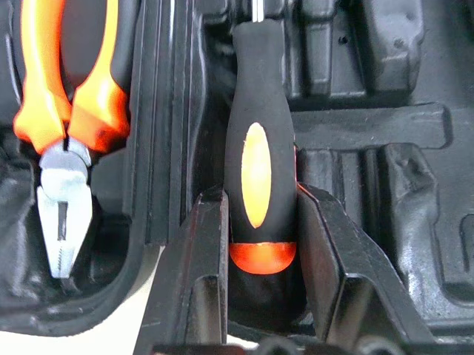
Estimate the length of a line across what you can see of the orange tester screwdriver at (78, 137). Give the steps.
True size ≈ 3.9 cm
Edge pixels: (15, 133), (118, 140)
Apparent size = sqrt((118 - 15)^2 + (140 - 133)^2) = 103 px
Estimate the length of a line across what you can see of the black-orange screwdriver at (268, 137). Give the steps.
True size ≈ 2.1 cm
Edge pixels: (227, 137), (294, 137)
Apparent size = 294 - 227 = 67 px
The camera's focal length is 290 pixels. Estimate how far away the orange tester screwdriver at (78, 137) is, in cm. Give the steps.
Distance from the camera = focal length * true size / apparent size = 290 * 3.9 / 103 = 11.0 cm
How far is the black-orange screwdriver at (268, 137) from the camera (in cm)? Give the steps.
Distance from the camera = focal length * true size / apparent size = 290 * 2.1 / 67 = 9.1 cm
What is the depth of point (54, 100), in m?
0.107
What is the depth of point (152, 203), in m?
0.094
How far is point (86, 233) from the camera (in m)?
0.100
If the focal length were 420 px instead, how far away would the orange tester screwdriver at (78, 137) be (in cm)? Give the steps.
Distance from the camera = focal length * true size / apparent size = 420 * 3.9 / 103 = 15.9 cm
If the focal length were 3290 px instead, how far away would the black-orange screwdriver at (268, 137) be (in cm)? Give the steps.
Distance from the camera = focal length * true size / apparent size = 3290 * 2.1 / 67 = 103.1 cm
